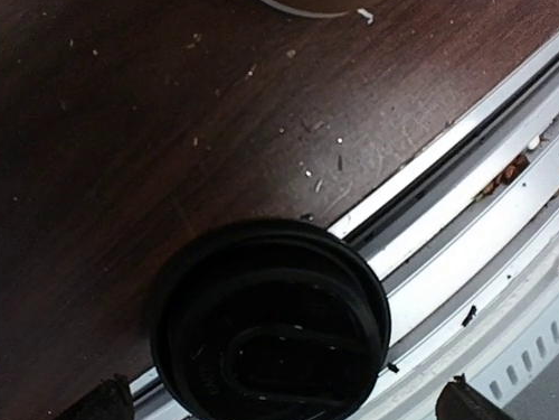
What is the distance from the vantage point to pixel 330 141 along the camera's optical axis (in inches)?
5.00

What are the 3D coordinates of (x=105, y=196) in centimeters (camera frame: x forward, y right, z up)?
(12.0, -6.0, 0.5)

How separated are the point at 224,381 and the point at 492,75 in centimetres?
15.5

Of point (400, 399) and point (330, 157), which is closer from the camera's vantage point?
point (330, 157)

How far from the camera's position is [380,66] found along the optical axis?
0.408ft

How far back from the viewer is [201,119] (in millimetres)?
120

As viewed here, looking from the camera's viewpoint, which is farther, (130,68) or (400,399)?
(400,399)

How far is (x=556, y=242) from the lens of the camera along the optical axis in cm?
14.7

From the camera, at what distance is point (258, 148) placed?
12.4 cm

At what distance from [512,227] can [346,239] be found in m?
0.078

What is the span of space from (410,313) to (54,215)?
142mm

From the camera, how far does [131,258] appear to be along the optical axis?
0.125m

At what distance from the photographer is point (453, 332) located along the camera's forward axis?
0.146 meters

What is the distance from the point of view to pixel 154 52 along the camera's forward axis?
0.114 m

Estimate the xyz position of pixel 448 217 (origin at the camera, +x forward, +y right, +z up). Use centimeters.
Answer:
(13.8, 6.7, -0.3)

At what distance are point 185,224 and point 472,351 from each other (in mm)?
137

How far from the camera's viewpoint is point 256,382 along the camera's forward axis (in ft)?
0.390

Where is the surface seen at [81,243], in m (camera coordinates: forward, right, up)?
(0.122, -0.071, -0.012)

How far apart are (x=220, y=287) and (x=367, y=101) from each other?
0.080 m

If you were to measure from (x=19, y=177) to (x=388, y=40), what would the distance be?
14.3 centimetres

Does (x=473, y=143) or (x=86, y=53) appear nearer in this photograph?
(x=86, y=53)
